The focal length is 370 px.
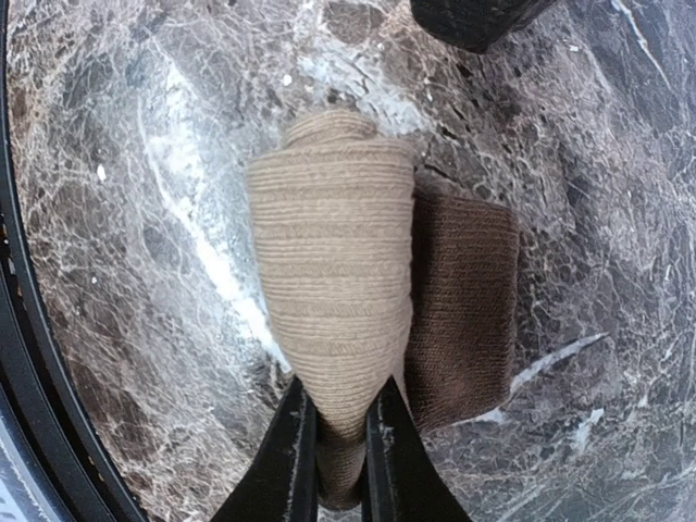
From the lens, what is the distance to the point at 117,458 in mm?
109

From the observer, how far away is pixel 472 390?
9.2 cm

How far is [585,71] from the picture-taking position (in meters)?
0.092

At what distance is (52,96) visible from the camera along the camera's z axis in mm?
95

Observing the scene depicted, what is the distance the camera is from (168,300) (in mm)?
102

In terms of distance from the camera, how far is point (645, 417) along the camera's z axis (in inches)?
4.07

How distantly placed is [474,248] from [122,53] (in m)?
0.121

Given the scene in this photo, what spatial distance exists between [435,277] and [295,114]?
0.186 ft

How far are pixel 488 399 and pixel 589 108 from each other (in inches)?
3.74

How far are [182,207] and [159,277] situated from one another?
0.86 inches

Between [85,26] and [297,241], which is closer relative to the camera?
[297,241]

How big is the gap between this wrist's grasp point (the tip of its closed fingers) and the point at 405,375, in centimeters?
1.7

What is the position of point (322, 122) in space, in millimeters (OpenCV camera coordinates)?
(-3, -28, 71)

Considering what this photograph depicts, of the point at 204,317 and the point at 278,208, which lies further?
the point at 204,317

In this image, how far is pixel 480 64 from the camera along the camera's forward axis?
93 millimetres

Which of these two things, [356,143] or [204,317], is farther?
[204,317]

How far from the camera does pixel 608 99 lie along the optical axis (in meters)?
0.092

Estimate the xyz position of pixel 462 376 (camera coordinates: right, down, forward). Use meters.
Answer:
(0.033, 0.030, 0.091)

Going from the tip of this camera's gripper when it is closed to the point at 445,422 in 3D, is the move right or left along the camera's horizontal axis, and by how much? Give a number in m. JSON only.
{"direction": "right", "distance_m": 0.028}

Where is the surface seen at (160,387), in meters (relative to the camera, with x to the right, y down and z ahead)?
(-0.056, 0.040, 0.105)

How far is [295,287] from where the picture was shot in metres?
0.067

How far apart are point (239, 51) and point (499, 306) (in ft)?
0.331

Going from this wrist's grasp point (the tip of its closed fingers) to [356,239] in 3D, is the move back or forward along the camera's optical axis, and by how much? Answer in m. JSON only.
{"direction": "back", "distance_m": 0.017}

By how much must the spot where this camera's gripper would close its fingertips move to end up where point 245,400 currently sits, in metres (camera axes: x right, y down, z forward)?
(-0.029, 0.012, 0.024)

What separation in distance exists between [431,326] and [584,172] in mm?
69
